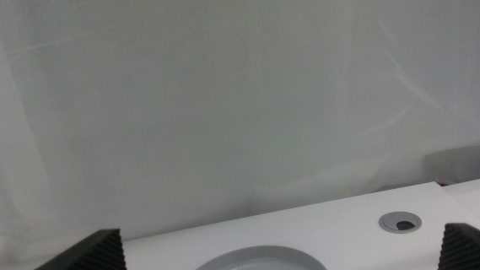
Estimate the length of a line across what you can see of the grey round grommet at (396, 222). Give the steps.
Real size ≈ 5.6 cm
Endpoints: (379, 222), (421, 222)
Size in pixels = 421 - 379 = 42 px
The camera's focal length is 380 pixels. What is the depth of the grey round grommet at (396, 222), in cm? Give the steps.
Depth = focal length * real size / size in pixels = 380 * 5.6 / 42 = 50.7 cm
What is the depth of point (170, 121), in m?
0.57
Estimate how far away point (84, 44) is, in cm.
52.4
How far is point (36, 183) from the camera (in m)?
0.57
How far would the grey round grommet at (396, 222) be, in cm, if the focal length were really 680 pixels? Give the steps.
Depth = focal length * real size / size in pixels = 680 * 5.6 / 42 = 90.7 cm
